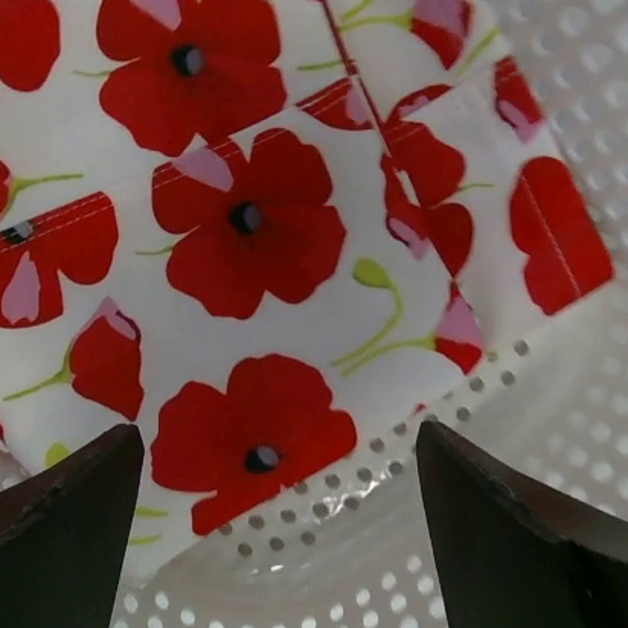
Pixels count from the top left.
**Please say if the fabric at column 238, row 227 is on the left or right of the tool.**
Left.

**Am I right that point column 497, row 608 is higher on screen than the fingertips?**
No.

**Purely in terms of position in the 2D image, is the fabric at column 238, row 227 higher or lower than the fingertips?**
Higher.

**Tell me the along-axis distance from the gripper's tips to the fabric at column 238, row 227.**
Approximately 8.1 centimeters.

